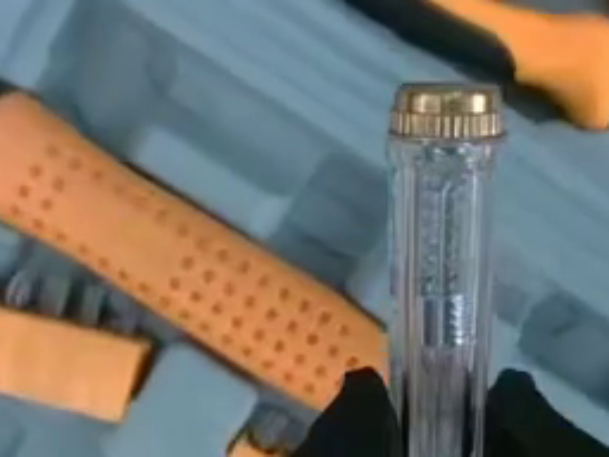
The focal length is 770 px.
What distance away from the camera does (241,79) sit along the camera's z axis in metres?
0.153

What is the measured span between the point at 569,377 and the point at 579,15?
0.073m

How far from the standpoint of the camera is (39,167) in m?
0.156

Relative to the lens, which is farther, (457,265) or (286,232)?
(286,232)

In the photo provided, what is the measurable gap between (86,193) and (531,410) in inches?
3.95

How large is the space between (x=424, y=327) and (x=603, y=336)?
79 mm

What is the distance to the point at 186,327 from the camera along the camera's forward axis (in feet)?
0.521

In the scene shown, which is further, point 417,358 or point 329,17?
point 329,17

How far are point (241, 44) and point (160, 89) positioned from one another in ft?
0.072

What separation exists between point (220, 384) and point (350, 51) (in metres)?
0.071

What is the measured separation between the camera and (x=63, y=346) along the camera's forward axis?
0.528ft

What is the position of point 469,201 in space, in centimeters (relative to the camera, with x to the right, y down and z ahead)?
(2.0, -0.3, 9.2)

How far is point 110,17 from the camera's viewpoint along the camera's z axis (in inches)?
6.31

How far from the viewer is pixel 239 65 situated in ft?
0.493

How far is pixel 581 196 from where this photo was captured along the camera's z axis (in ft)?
0.491

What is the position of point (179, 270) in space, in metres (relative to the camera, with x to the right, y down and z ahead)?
(-0.024, 0.008, 0.157)

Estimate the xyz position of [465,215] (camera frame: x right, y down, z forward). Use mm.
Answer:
(19, -2, 92)

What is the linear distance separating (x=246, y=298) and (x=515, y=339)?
5.5cm

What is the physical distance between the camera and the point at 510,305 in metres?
0.156

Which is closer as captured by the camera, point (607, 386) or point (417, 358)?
point (417, 358)

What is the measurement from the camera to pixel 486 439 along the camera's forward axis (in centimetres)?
8.8
